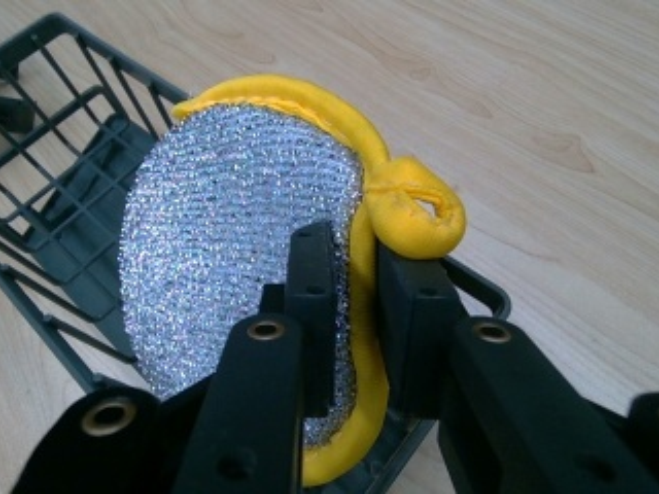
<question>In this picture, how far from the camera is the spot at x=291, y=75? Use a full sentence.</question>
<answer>The depth of the spot at x=291, y=75 is 12.4 inches.</answer>
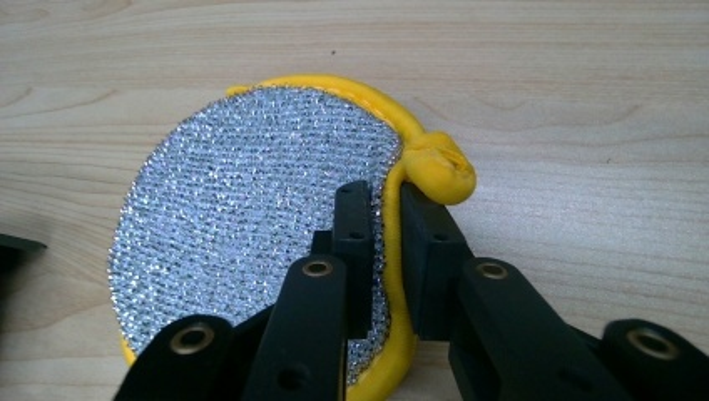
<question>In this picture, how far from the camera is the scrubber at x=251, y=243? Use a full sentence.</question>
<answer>The depth of the scrubber at x=251, y=243 is 4.4 inches.</answer>
